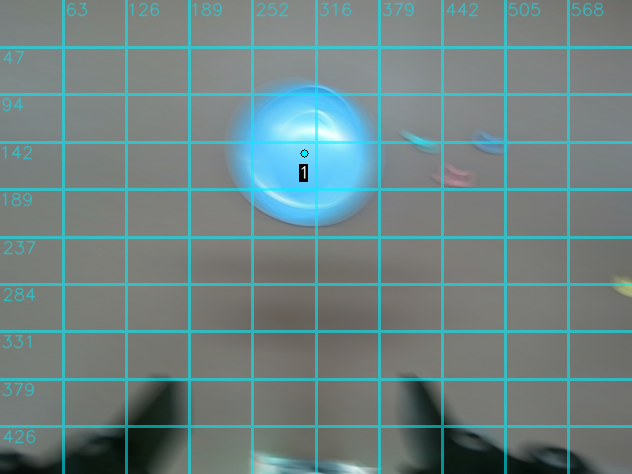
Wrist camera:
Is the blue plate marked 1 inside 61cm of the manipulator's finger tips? yep
